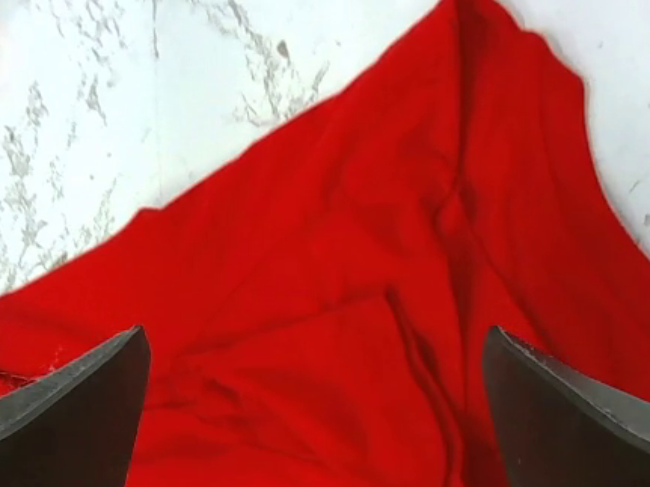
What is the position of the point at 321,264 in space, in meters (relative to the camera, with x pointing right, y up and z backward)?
(-0.002, -0.012, -0.321)

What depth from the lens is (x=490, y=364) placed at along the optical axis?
14.4 centimetres

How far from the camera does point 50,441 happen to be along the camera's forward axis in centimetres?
9.4

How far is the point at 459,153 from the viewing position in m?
0.294

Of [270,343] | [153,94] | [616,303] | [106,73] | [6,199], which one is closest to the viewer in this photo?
[616,303]

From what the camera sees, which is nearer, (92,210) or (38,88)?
(92,210)

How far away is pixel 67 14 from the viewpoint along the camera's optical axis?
0.527m

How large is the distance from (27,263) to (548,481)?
0.465m

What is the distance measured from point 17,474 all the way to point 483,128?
257 millimetres

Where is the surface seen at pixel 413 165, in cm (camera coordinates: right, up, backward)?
(4.6, 4.0, -30.5)

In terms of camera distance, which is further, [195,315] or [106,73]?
[106,73]

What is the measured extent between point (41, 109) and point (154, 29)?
14.0 centimetres

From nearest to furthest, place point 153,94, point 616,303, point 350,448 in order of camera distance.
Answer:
point 616,303, point 350,448, point 153,94

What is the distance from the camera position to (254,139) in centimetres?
37.5

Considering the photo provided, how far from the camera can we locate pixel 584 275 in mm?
252

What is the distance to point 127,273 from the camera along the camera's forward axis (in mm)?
398

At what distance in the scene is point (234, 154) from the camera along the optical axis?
38.1 centimetres

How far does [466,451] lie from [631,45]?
0.196 meters

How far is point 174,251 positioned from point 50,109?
0.736 feet

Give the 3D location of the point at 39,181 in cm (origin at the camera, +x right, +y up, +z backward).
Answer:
(-23.8, 5.2, -49.1)

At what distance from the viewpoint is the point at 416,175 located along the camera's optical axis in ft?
0.994

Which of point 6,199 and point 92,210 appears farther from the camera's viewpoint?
point 6,199

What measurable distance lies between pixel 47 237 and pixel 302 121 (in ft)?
0.815
